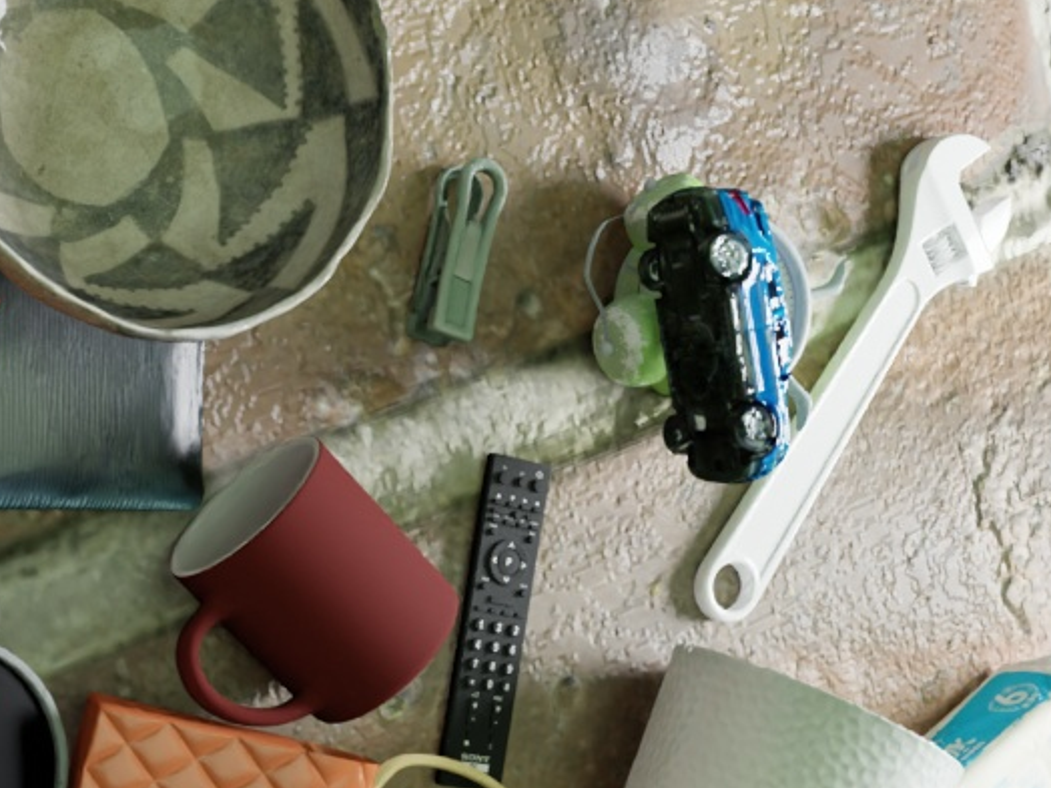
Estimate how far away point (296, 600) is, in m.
0.647
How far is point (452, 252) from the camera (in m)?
0.729
